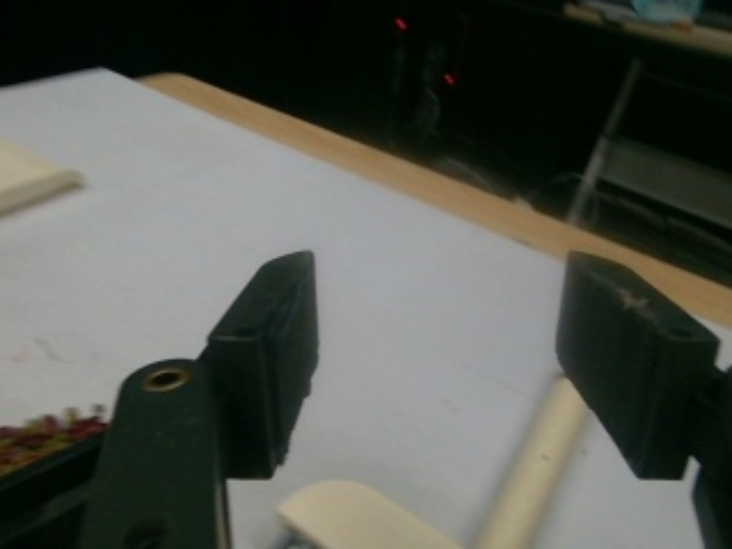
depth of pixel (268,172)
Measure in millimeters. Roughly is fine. 463 mm
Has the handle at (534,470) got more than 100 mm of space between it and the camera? yes
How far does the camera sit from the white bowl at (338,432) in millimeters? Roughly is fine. not in the image
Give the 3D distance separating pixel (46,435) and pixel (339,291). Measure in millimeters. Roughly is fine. 175 mm
